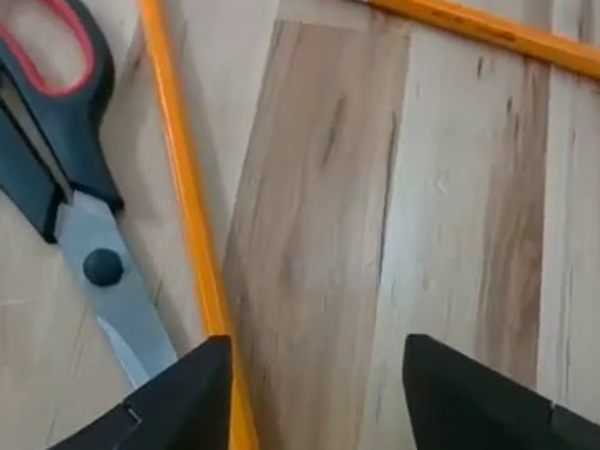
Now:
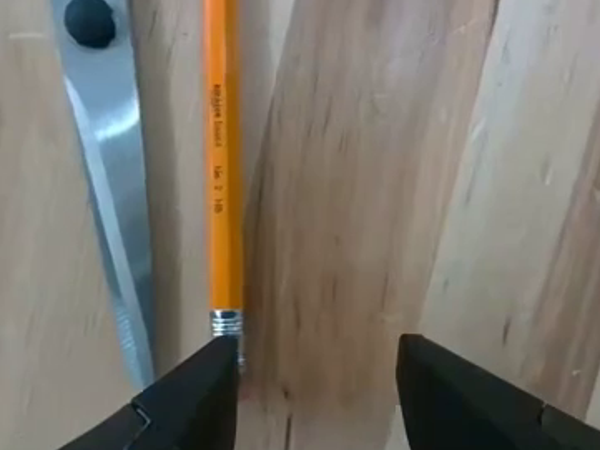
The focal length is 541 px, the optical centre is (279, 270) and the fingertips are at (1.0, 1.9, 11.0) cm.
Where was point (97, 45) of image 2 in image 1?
[109, 283]
